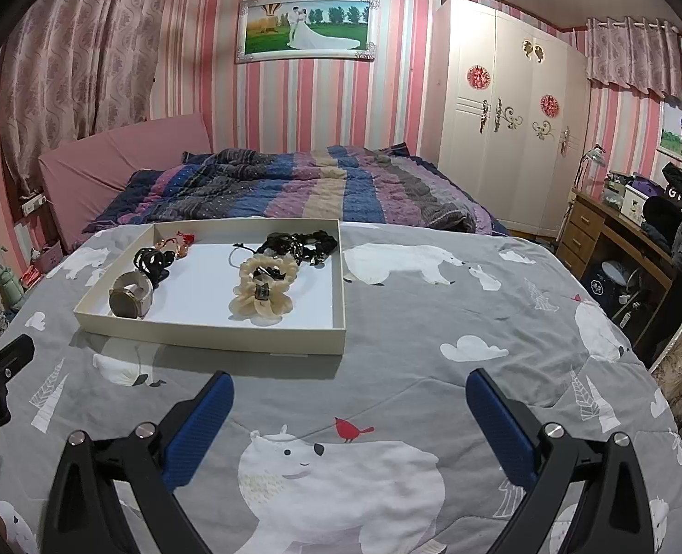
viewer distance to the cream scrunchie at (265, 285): 30.9 cm
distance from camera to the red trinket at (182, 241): 42.0 cm
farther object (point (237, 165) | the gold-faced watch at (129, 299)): point (237, 165)
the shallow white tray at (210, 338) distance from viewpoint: 24.1 cm
